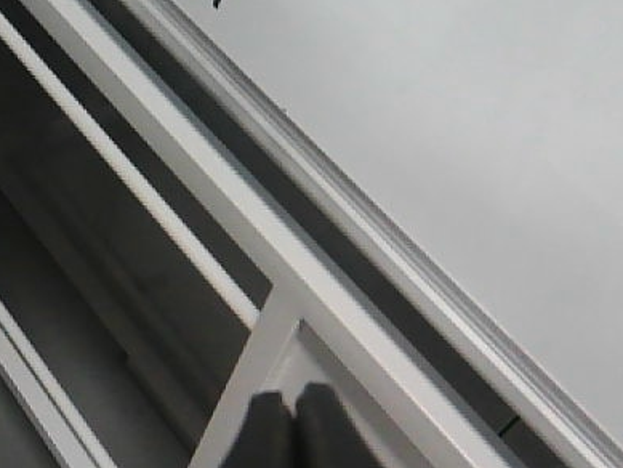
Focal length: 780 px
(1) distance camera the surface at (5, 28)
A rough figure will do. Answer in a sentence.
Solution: The depth is 0.46 meters.
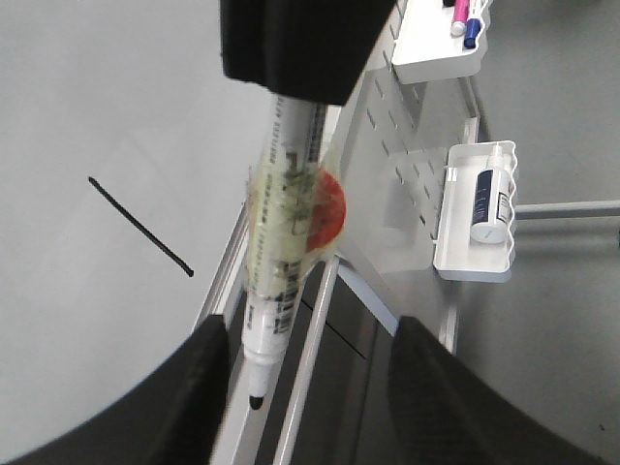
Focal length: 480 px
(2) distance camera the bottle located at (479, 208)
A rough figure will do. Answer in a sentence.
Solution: The depth is 0.58 meters.
